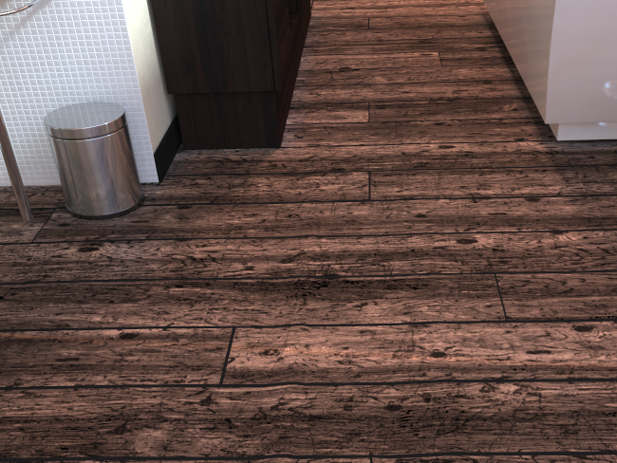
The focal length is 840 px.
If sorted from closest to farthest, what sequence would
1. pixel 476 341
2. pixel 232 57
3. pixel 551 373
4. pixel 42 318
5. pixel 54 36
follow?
1. pixel 551 373
2. pixel 476 341
3. pixel 42 318
4. pixel 54 36
5. pixel 232 57

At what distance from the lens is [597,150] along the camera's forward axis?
2632 mm

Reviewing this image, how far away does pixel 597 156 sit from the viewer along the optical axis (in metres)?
2.59

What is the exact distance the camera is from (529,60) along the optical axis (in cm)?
279

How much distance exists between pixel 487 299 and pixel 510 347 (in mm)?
189

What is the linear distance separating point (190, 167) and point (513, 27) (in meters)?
1.32

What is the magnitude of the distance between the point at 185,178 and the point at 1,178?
1.84 ft

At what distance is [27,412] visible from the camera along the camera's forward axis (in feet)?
5.51

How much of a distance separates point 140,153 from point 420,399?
1.30 m

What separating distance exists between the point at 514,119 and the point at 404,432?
1.65 m

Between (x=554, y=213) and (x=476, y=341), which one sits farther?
(x=554, y=213)

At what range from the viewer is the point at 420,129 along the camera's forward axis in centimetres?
287

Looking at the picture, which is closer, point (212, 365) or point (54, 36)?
point (212, 365)

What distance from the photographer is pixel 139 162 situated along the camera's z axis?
257cm

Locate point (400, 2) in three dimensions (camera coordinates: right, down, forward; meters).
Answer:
(0.49, -1.23, 4.52)

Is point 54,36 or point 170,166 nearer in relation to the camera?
point 54,36

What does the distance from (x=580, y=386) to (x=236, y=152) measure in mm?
1500

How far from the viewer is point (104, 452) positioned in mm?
1567

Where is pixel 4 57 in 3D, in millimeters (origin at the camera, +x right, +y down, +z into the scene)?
(-850, -487, 2418)

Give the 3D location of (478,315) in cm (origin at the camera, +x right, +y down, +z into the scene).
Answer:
(38, 19, 187)

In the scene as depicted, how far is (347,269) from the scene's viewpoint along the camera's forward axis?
2.08 metres

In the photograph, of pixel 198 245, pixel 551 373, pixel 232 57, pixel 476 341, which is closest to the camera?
pixel 551 373

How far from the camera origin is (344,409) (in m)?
1.62
